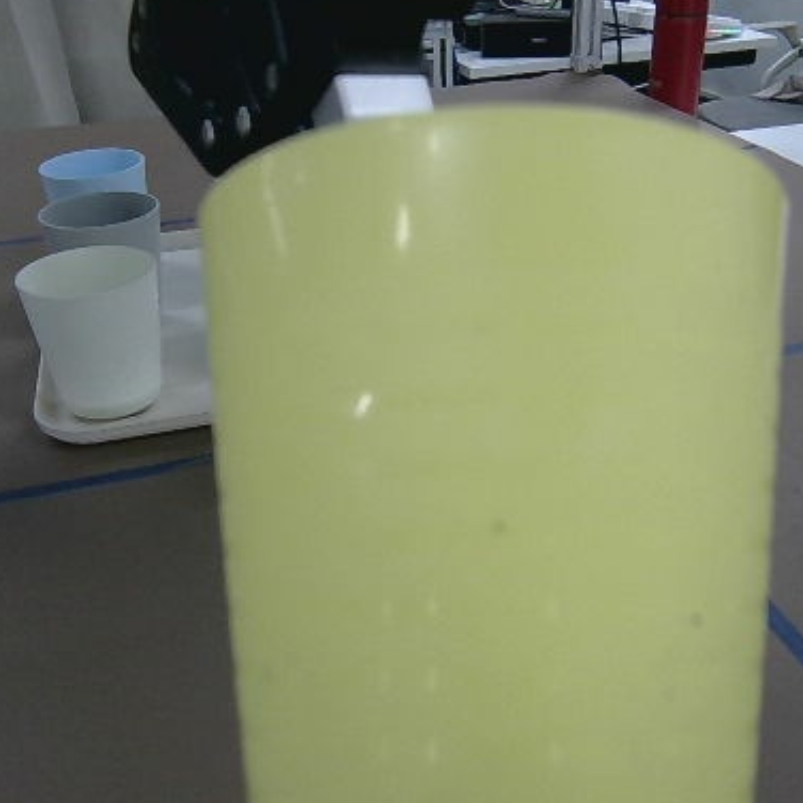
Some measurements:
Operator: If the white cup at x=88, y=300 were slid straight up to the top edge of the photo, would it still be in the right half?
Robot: No
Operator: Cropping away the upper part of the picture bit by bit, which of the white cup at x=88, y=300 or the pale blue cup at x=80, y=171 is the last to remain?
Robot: The white cup
